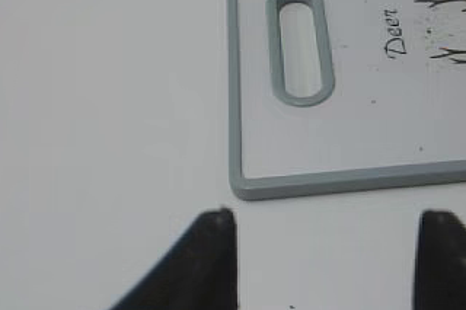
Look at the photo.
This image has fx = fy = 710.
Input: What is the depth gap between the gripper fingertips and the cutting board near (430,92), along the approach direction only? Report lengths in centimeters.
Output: ~31.6 cm
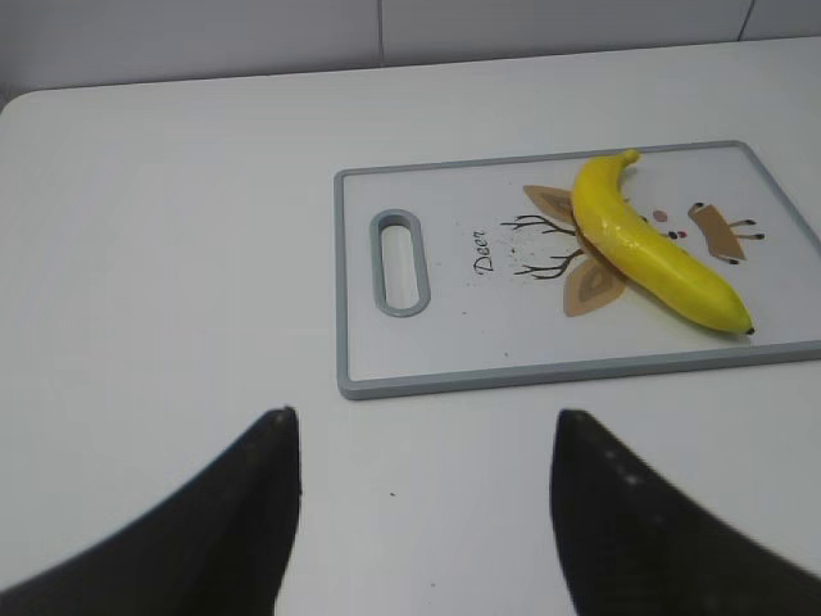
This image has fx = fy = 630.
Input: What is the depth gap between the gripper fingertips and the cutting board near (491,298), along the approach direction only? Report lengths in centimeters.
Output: ~32.1 cm
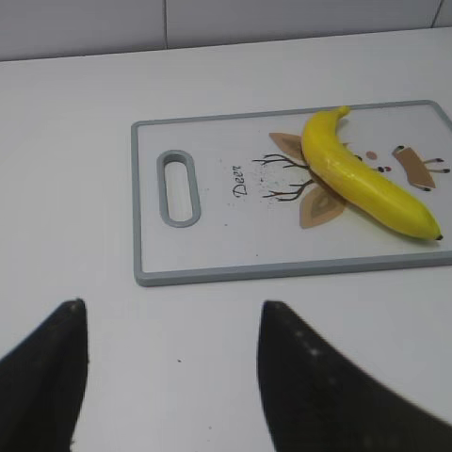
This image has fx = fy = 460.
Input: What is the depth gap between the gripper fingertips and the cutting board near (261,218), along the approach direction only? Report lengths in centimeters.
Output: ~31.8 cm
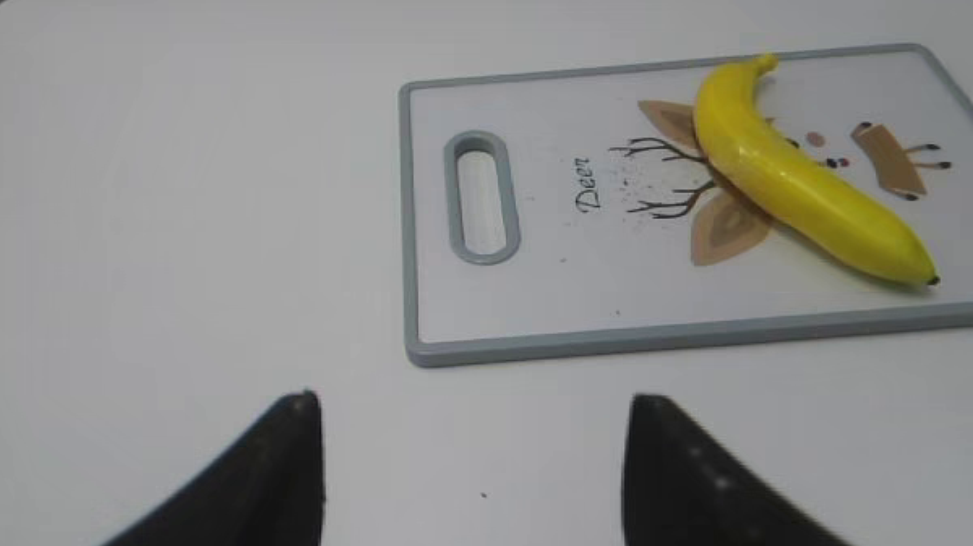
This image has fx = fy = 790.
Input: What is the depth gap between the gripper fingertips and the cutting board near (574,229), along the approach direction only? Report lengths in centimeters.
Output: ~33.2 cm
